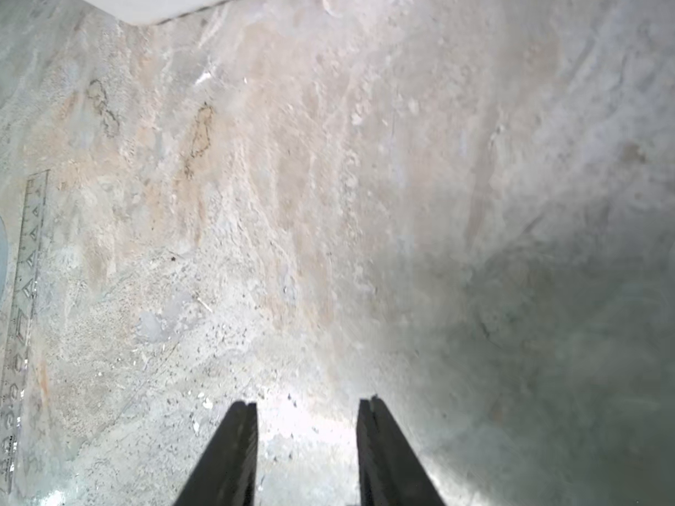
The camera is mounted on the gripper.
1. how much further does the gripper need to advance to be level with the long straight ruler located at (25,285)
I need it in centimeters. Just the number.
15.2
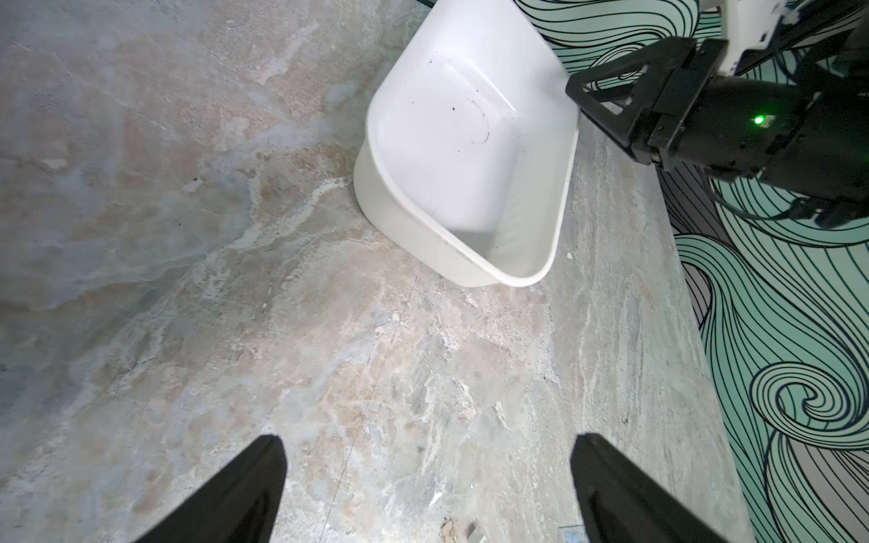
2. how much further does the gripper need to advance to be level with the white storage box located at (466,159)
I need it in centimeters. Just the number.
25.5
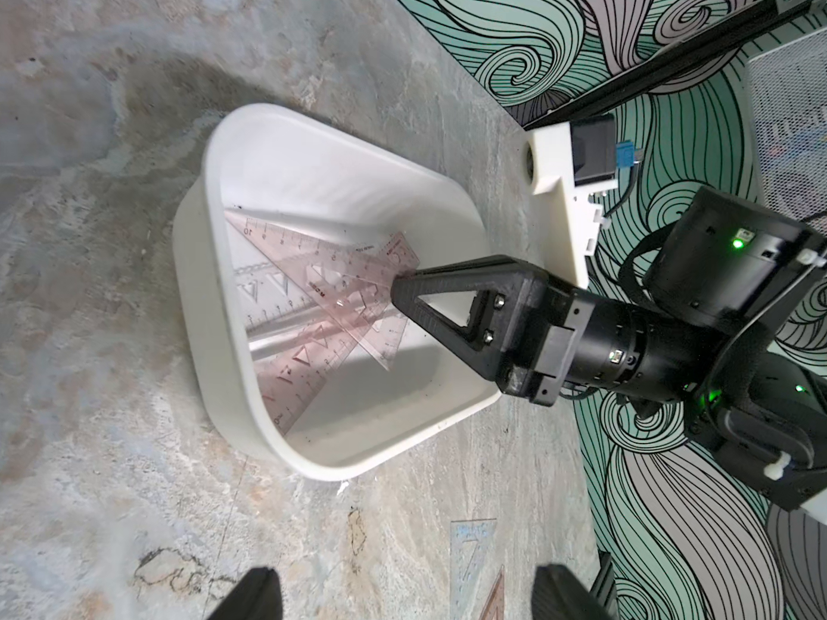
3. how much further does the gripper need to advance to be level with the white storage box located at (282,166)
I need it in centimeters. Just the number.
18.1
